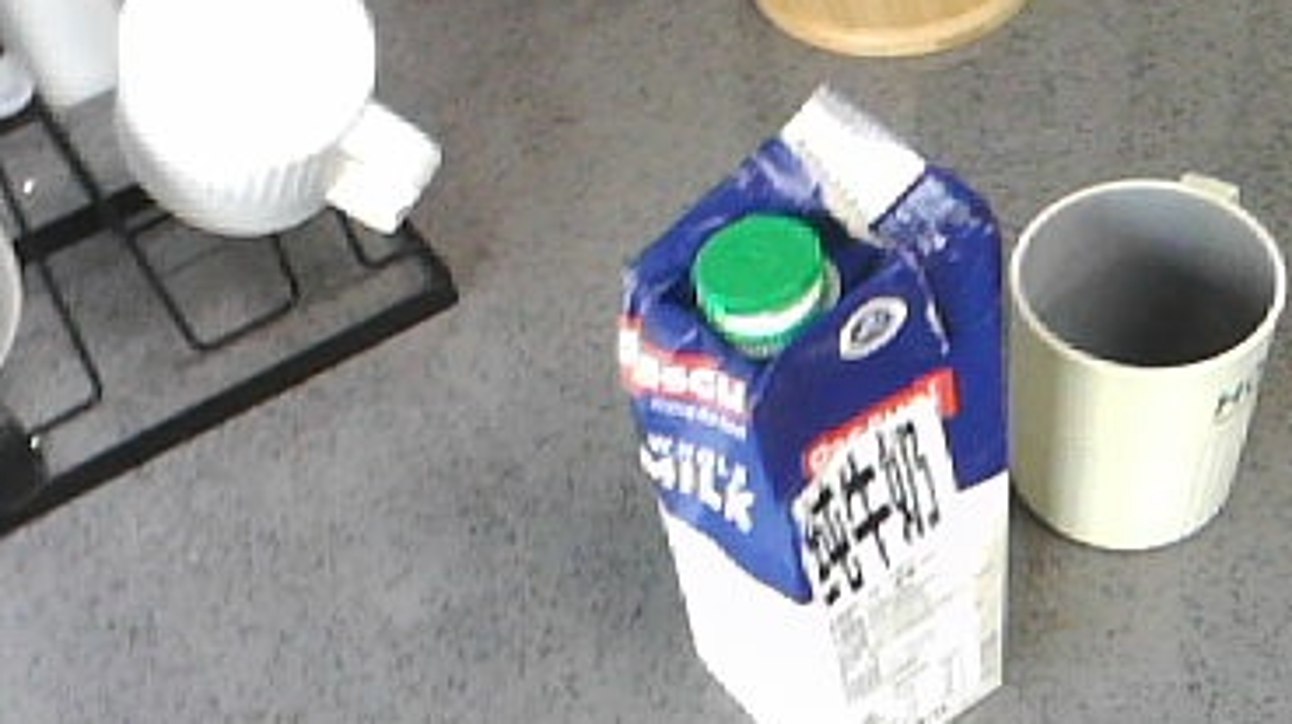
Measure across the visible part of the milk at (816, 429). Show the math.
Physical size ≈ 9.8 cm
Edge pixels: (637, 434), (1011, 424)
Size in the image = √((1011 − 637)² + (434 − 424)²) = 374 px
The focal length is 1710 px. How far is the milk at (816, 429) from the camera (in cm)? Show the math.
Depth = focal length × physical size / size in the image = 1710 × 9.8 / 374 = 44.8 cm
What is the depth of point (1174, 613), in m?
0.565
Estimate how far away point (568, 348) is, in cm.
65.2
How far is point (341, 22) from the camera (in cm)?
54.5
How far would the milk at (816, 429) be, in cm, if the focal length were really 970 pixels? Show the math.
Depth = focal length × physical size / size in the image = 970 × 9.8 / 374 = 25.4 cm
